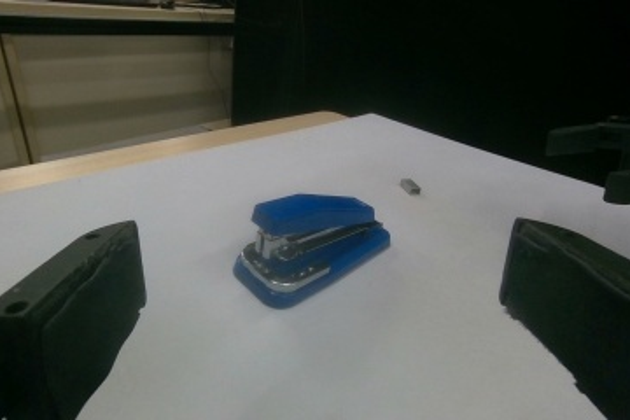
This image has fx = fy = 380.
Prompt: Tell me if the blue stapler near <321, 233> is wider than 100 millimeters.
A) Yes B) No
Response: B)

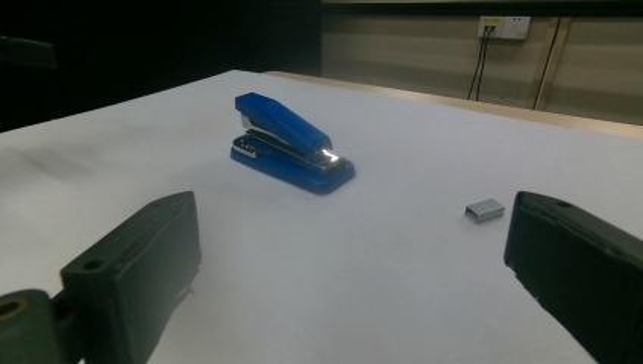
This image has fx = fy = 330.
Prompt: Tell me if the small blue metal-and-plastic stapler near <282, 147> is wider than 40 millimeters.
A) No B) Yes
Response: B)

